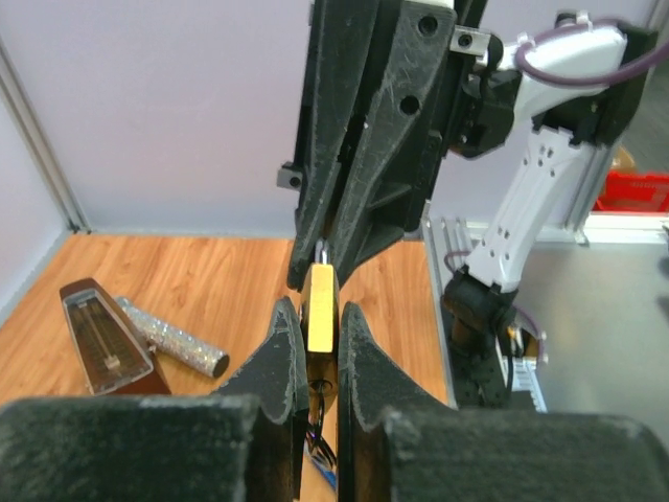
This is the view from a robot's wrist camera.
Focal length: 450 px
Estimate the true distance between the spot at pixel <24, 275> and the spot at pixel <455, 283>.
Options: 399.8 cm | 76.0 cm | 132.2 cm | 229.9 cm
76.0 cm

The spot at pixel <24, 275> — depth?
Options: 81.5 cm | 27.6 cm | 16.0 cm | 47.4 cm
81.5 cm

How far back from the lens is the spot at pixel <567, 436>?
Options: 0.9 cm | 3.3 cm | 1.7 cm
3.3 cm

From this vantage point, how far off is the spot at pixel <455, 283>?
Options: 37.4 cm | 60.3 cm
60.3 cm

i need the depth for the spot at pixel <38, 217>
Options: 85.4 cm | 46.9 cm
85.4 cm

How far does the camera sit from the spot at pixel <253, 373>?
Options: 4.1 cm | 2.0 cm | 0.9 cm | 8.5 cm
8.5 cm

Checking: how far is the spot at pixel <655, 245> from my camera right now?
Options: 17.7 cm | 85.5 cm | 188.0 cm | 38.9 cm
85.5 cm

